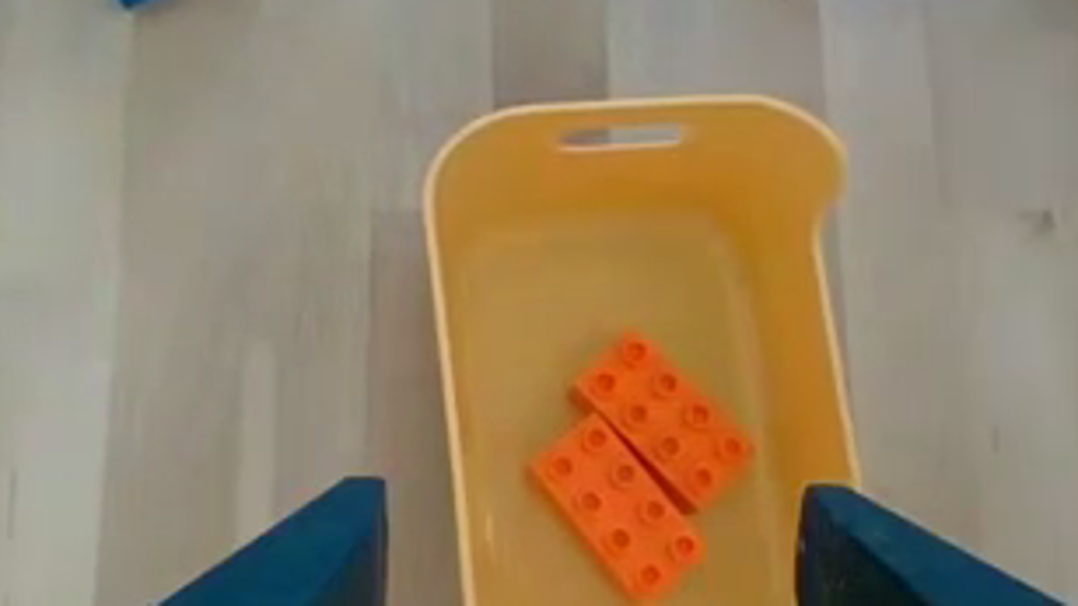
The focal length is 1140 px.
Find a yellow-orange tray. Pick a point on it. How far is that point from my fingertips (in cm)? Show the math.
Where the fingertips would meet: pixel (598, 537), depth ~ 11.0 cm
Yellow-orange tray: pixel (502, 222), depth ~ 43.6 cm
Ahead = object depth - fingertip depth = 43.6 - 11.0 = 32.6 cm
Right of the fingertips ~ -0.7 cm
Down from the fingertips ~ -6.4 cm
Total distance = sqrt(ahead**2 + right**2 + down**2) = sqrt(32.6**2 + (-0.7)**2 + (-6.4)**2) = 33.2 cm
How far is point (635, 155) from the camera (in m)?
0.41
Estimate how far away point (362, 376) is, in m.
0.43
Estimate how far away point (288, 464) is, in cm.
41.7
